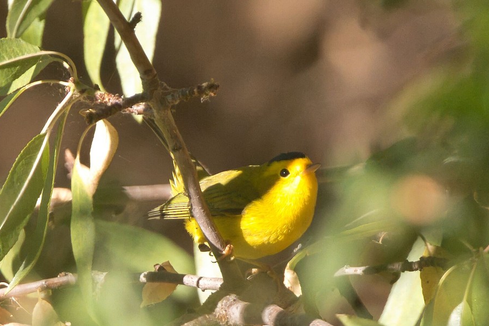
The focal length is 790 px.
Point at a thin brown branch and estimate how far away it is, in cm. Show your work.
Position in the image: (394, 267)
Edge pixels: (334, 273), (447, 261)
Apparent span = √((447 - 334)² + (273 - 261)²) = 114 px
Physical span ≈ 5.2 cm
Depth = focal length × physical span / apparent span = 790 × 5.2 / 114 = 36.0 cm
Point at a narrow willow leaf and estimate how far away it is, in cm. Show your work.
Position in the image: (43, 211)
Edge pixels: (10, 289), (66, 110)
Apparent span = √((66 - 10)² + (289 - 110)²) = 188 px
Physical span ≈ 8.0 cm
Depth = focal length × physical span / apparent span = 790 × 8.0 / 188 = 33.6 cm
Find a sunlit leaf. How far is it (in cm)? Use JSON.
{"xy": [6, 214], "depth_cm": 30.7}
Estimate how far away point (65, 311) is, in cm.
41.7
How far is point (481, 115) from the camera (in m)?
0.226
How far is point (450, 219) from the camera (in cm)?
32.3
